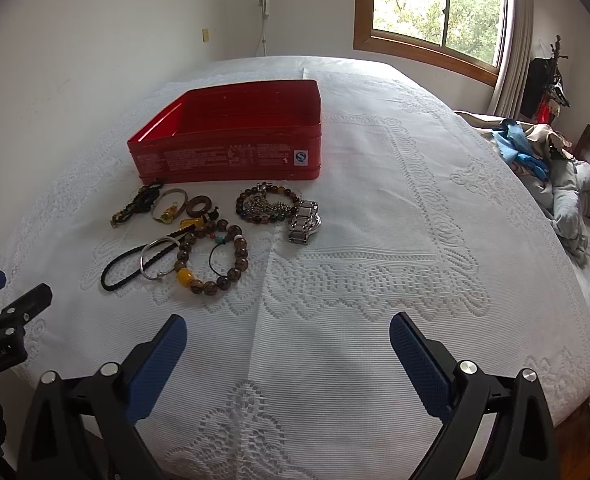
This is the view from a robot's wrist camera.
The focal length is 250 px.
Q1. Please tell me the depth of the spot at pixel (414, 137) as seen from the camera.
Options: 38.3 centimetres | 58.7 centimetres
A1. 38.3 centimetres

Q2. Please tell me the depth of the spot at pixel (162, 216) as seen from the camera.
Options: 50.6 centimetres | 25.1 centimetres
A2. 25.1 centimetres

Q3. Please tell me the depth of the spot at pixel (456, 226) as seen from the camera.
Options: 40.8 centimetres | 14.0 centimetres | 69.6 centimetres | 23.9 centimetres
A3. 23.9 centimetres

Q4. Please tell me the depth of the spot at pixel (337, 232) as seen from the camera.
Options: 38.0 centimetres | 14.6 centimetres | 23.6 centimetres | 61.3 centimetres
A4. 23.6 centimetres

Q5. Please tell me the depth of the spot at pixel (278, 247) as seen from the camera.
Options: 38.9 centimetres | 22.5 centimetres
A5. 22.5 centimetres

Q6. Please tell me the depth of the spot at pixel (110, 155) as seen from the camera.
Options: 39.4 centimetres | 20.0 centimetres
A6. 39.4 centimetres

